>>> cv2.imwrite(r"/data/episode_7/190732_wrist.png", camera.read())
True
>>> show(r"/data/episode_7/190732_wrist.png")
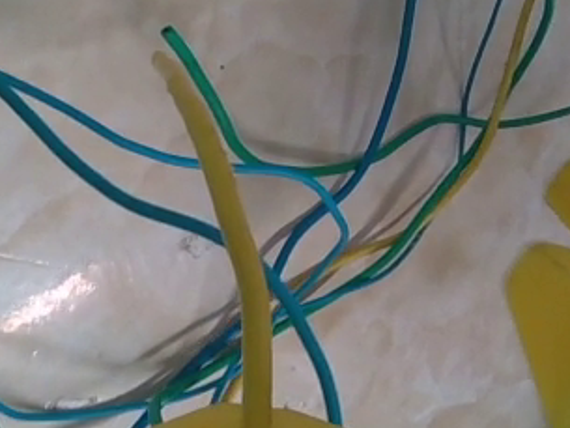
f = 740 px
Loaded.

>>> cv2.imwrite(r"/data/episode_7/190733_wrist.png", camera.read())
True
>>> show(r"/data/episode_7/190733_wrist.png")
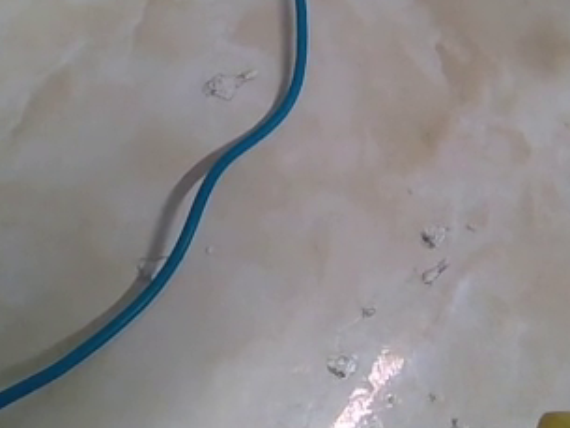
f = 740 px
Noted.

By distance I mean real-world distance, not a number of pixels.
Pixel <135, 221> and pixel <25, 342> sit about 4 cm from each other.
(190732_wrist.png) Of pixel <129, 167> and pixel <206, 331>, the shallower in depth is pixel <129, 167>.
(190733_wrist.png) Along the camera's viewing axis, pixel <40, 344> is 16 cm out.
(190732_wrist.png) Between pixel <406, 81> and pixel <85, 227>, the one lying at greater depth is pixel <406, 81>.
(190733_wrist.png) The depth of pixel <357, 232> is 20 cm.
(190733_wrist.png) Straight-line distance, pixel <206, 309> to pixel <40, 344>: 4 cm.
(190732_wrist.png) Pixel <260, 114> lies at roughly 20 cm from the camera.
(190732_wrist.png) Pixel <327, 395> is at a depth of 24 cm.
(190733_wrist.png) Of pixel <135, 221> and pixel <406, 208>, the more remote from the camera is pixel <406, 208>.
